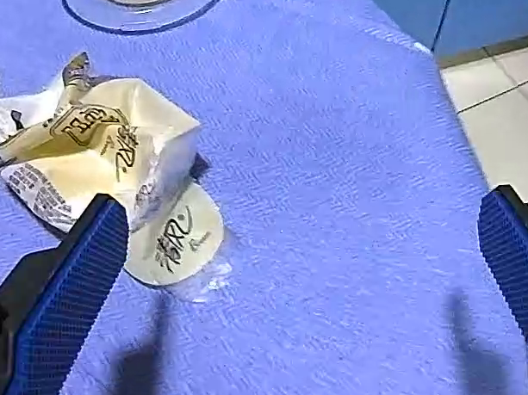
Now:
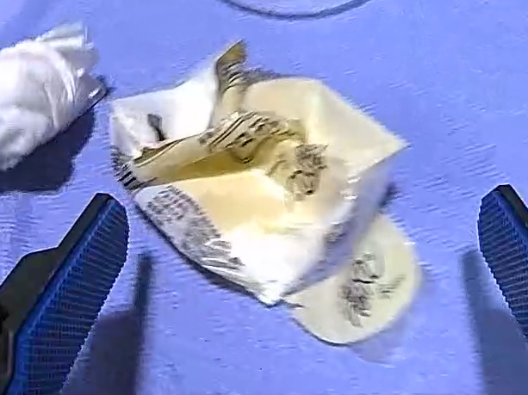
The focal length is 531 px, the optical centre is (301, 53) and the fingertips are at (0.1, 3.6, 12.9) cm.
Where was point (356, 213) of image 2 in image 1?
[163, 180]
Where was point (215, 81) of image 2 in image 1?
[63, 84]
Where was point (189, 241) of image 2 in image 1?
[39, 204]
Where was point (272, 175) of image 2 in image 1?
[104, 154]
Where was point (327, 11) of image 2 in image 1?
[167, 26]
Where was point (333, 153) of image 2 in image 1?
[143, 132]
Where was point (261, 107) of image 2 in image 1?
[95, 101]
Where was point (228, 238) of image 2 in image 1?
[69, 203]
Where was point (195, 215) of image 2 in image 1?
[43, 185]
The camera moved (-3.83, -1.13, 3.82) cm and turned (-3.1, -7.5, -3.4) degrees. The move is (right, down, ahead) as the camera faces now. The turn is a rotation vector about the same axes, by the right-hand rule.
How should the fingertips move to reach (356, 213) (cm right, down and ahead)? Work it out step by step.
Match in image 1: (163, 180)
Lens distortion: too large to triangulate
Depth by eye ≈ 13.2 cm
Right of the camera = (x - centre x) * depth / focal length = (356 - 301) * 13.2 / 531 = 1.4 cm
Down from the camera = (y - centre y) * depth / focal length = (213 - 53) * 13.2 / 531 = 4.0 cm
From the fingertips = (right, down, depth) - fingertips = (1.4, 4.0, 13.2) - (0.1, 3.6, 12.9) = (1.3, 0.4, 0.3) cm
Between the fingers? yes
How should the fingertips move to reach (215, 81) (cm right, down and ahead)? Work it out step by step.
Match in image 1: (63, 84)
Lens distortion: too large to triangulate
Depth by eye ≈ 15.1 cm
Right of the camera = (x - centre x) * depth / focal length = (215 - 301) * 15.1 / 531 = -2.4 cm
Down from the camera = (y - centre y) * depth / focal length = (81 - 53) * 15.1 / 531 = 0.8 cm
From the fingertips = (right, down, depth) - fingertips = (-2.4, 0.8, 15.1) - (0.1, 3.6, 12.9) = (-2.5, -2.8, 2.2) cm
Between the fingers? no
